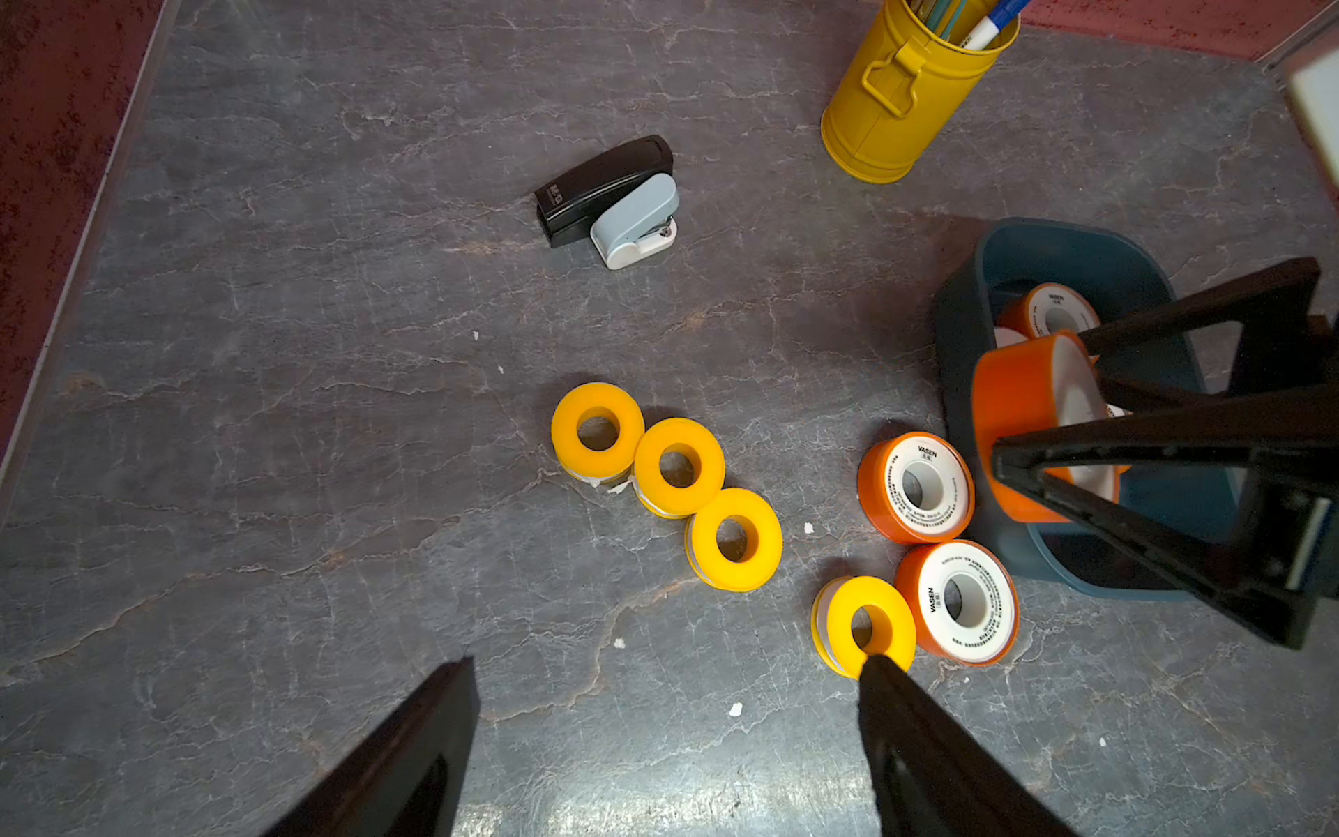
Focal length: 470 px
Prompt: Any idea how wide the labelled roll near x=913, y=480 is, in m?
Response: About 0.078 m

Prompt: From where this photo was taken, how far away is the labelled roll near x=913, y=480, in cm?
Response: About 34.4 cm

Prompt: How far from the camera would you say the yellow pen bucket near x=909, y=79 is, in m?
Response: About 0.331 m

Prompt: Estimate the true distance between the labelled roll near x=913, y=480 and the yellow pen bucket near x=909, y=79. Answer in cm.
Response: About 26.7 cm

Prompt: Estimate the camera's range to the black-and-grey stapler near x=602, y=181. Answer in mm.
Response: About 323 mm

